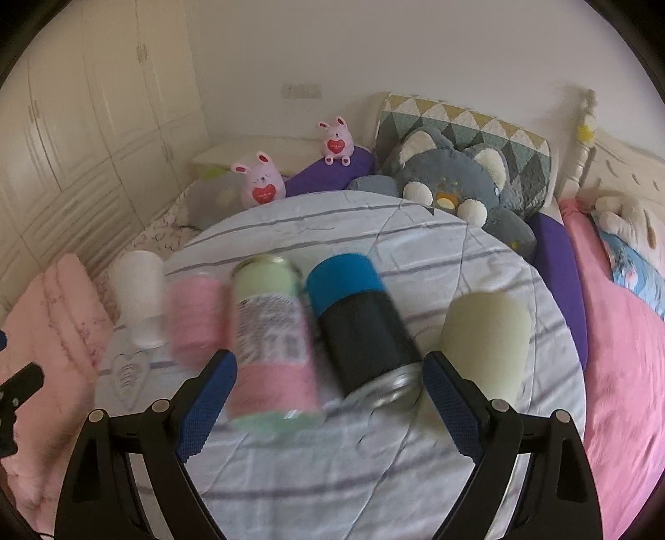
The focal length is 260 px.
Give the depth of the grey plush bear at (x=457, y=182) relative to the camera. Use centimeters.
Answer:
Close to 65.6 cm.
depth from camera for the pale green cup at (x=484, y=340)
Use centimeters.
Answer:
Its depth is about 14.3 cm.
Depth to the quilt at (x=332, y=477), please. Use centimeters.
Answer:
14.9 cm or so.
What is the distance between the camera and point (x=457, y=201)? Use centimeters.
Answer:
Its depth is about 67.1 cm.
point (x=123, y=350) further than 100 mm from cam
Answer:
yep
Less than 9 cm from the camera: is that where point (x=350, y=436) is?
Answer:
nope
